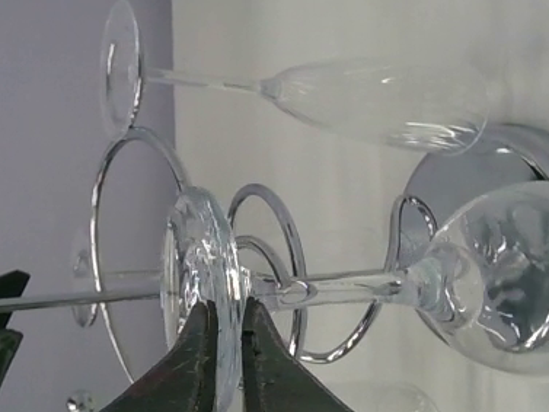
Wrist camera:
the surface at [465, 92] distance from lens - 38.3 centimeters
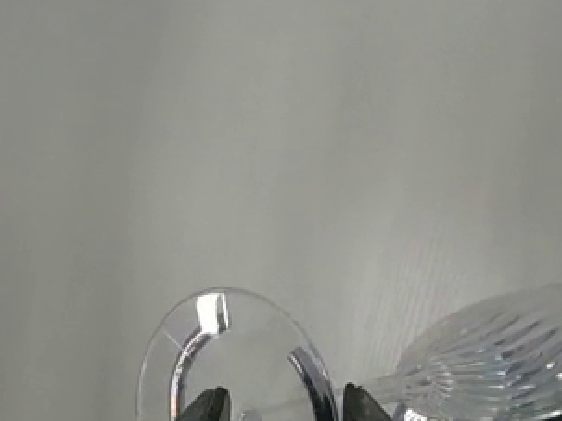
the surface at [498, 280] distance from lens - 36.3 centimeters
